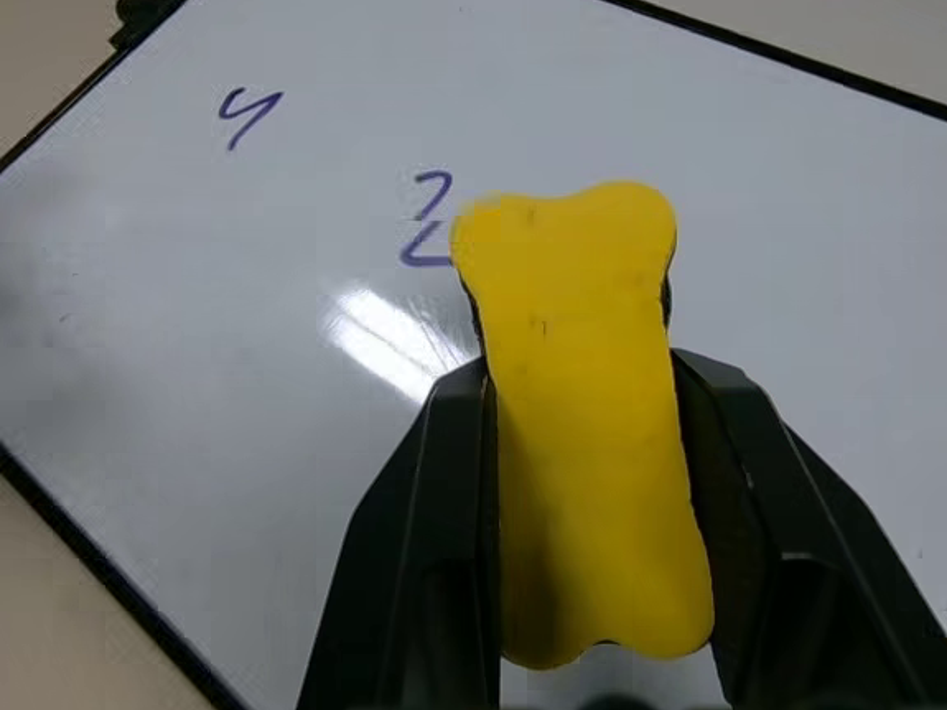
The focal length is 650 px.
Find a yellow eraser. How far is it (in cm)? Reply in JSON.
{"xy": [562, 272], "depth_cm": 9.7}
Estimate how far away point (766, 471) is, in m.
0.07
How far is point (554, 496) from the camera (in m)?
0.08
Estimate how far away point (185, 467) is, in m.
0.15
